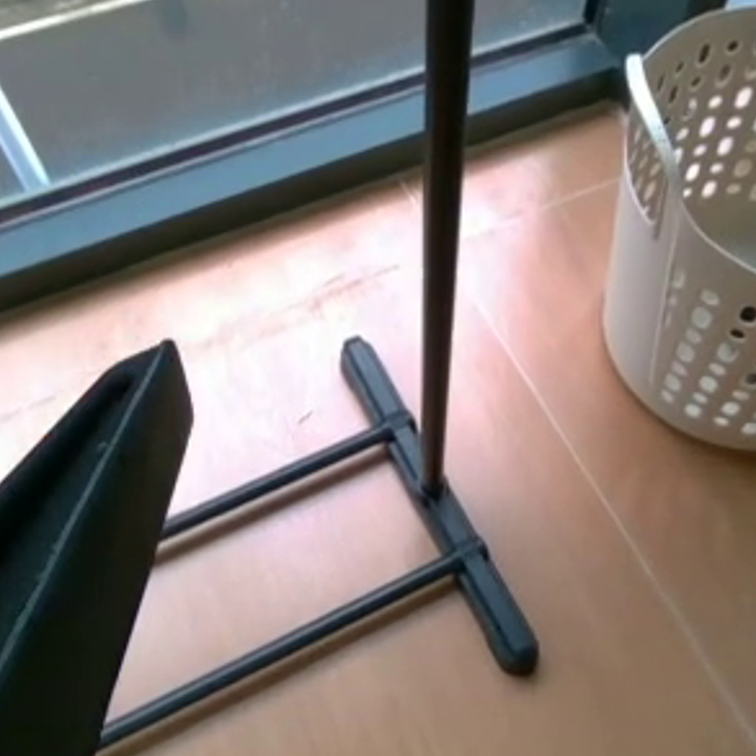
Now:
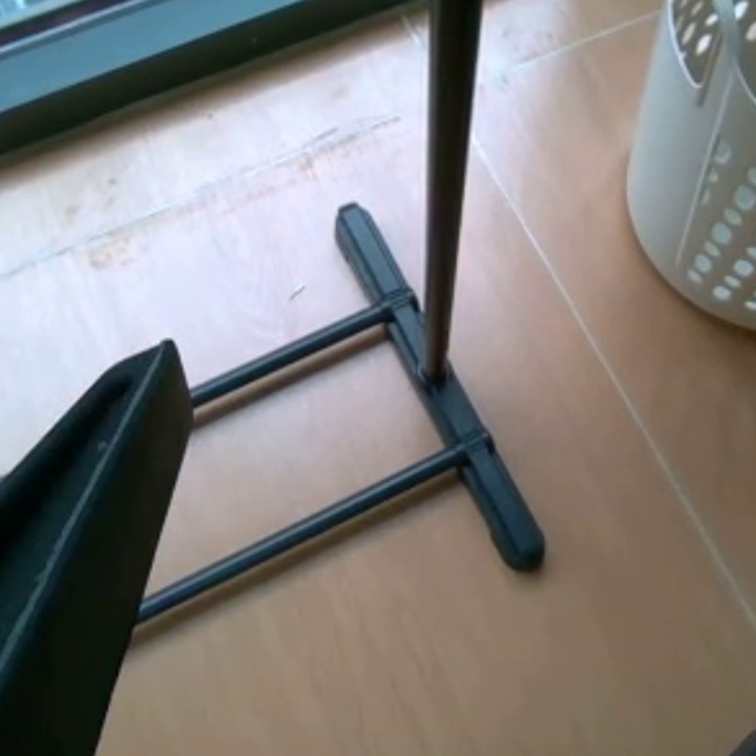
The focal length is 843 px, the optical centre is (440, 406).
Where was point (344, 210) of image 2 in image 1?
[349, 343]
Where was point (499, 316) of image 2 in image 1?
[490, 437]
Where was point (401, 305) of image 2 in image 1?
[400, 426]
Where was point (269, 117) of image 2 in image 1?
[282, 265]
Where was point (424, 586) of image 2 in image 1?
[422, 689]
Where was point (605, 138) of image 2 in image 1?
[581, 281]
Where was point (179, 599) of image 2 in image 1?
[184, 703]
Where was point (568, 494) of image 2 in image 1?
[559, 599]
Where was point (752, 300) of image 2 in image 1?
[719, 415]
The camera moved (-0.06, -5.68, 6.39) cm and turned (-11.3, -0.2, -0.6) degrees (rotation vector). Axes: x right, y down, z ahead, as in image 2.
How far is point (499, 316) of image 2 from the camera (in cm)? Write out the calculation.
Match in image 1: (490, 437)
Lens distortion: small
Corrected for the turn = (490, 437) rotated by (11.3, 0.2, 0.6) degrees = (494, 270)
Parallax in y = 270 - 316 = -46 px
Pixels from centre = 270 - 406 = -136 px
Depth = (focal length · move down - pixels from centre · move ahead) / parallax = (843 · (-5.68) - (-136) · 6.39) / (-46) = (-4788.24 - (-869.04)) / (-46) = -3919.2 / (-46) = 85.2 cm
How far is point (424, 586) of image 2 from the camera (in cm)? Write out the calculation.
Match in image 1: (422, 689)
Lens distortion: small
Corrected for the turn = (422, 689) rotated by (11.3, 0.2, 0.6) degrees = (424, 513)
Parallax in y = 513 - 586 = -73 px
Pixels from centre = 513 - 406 = 107 px
Depth = (focal length · move down - pixels from centre · move ahead) / parallax = (843 · (-5.68) - 107 · 6.39) / (-73) = (-4788.24 - 683.73) / (-73) = -5471.97 / (-73) = 75.0 cm
